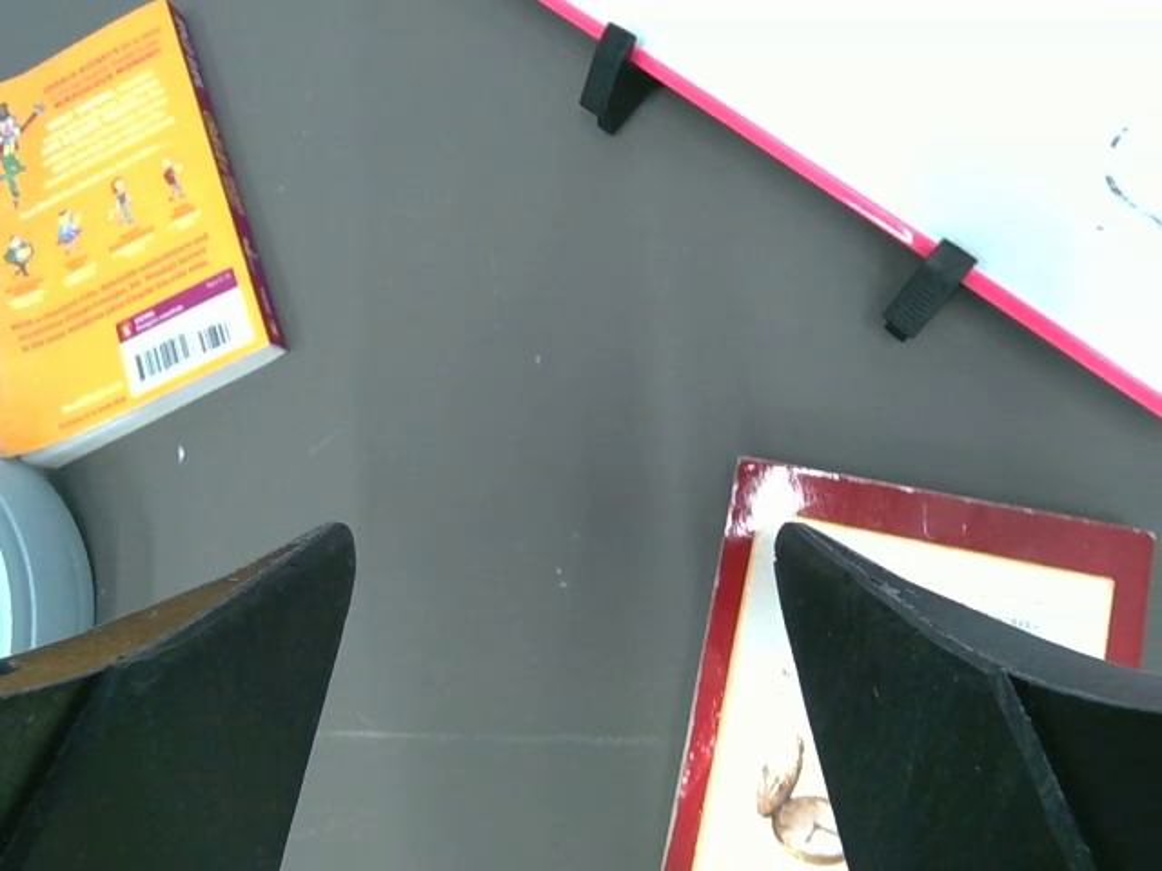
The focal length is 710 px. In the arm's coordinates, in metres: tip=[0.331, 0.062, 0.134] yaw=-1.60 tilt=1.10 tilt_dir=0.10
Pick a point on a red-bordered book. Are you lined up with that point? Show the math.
Red-bordered book: at (763, 681)
Spot straight below the gripper: (640, 563)
Error right in the picture ≈ 0.042 m
Error up in the picture ≈ -0.039 m
Picture right, in the arm's axes = (cos(yaw), sin(yaw)) = (cos(-1.60), sin(-1.60)) = (-0.029, -1.000)
Picture up, in the arm's axes = (-sin(yaw), cos(yaw)) = (1.000, -0.029)
Move = error right × picture right + error up × picture up = 0.042 × (-0.029, -1.000) + (-0.039) × (1.000, -0.029) = (-0.040, -0.041) m
Goal = tip + move = (0.331, 0.062) + (-0.040, -0.041) = (0.291, 0.021) m
Length of the move = √((-0.040)² + (-0.041)²) = 0.057 m
Lined up (within 0.02 m)? 0.057 ≥ 0.02, so no
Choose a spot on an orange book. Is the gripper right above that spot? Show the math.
Orange book: at (108, 236)
Spot straight below the gripper: (640, 563)
Error right in the picture ≈ -0.238 m
Error up in the picture ≈ 0.146 m
Picture right, in the arm's axes = (cos(yaw), sin(yaw)) = (cos(-1.60), sin(-1.60)) = (-0.029, -1.000)
Picture up, in the arm's axes = (-sin(yaw), cos(yaw)) = (1.000, -0.029)
Move = error right × picture right + error up × picture up = -0.238 × (-0.029, -1.000) + 0.146 × (1.000, -0.029) = (0.153, 0.234) m
Goal = tip + move = (0.331, 0.062) + (0.153, 0.234) = (0.484, 0.296) m
Length of the move = √(0.153² + 0.234²) = 0.280 m
Lined up (within 0.02 m)? 0.280 ≥ 0.02, so no
